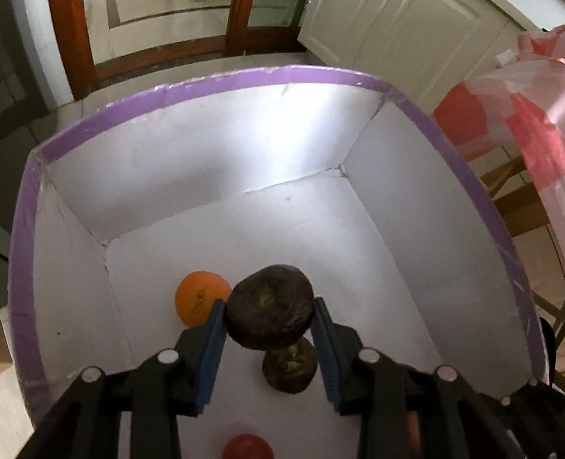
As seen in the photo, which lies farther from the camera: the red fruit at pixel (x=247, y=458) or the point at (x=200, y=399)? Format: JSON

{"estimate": "red fruit at pixel (x=247, y=458)"}

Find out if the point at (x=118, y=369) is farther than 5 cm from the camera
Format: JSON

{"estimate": true}

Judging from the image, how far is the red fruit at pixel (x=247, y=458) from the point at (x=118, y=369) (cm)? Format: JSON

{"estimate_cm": 10}

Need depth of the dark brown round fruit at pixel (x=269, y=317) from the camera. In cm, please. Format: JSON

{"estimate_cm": 10}

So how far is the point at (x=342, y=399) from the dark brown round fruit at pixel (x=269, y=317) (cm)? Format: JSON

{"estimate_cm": 5}

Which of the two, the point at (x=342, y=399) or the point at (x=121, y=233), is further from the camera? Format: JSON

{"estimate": "point at (x=121, y=233)"}

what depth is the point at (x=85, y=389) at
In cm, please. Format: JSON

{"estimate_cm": 5}

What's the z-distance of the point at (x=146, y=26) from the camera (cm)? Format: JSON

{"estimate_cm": 110}

